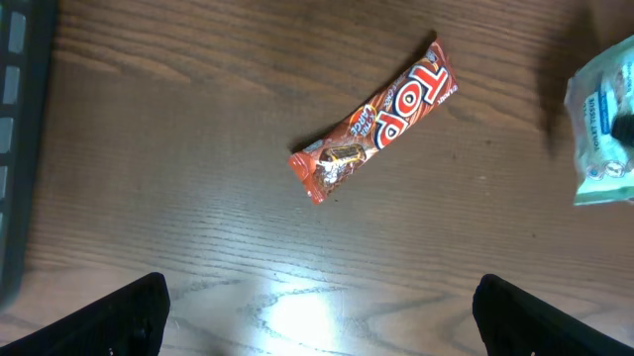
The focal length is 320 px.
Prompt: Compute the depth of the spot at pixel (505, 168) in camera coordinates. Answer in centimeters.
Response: Roughly 32.6 centimeters.

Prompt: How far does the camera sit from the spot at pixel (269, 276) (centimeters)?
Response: Roughly 31.8 centimeters.

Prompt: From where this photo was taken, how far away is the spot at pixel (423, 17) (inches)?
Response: Roughly 11.7 inches.

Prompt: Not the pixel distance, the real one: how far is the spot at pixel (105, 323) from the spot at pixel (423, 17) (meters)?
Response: Roughly 0.324 meters.

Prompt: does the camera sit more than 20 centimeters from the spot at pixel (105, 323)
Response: No.

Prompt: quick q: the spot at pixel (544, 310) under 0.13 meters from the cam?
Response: Yes.

